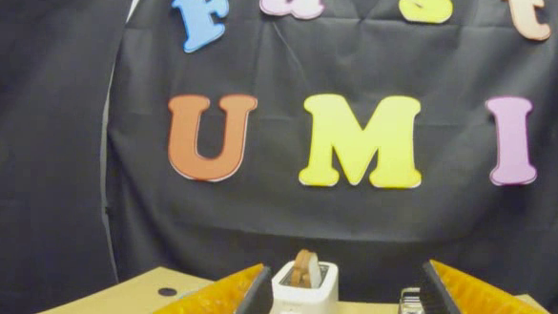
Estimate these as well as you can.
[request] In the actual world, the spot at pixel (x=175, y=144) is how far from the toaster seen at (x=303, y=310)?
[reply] Estimated: 76.2 centimeters.
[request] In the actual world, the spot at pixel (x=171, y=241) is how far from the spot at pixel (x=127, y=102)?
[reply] Estimated: 59.7 centimeters.
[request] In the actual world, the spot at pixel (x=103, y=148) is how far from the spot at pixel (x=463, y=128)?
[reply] Estimated: 125.3 centimeters.
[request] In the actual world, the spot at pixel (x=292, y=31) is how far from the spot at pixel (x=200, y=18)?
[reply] Estimated: 40.7 centimeters.
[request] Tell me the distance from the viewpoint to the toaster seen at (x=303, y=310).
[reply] Its depth is about 50.3 centimeters.
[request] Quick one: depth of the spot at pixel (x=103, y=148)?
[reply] I'd say 108.7 centimeters.
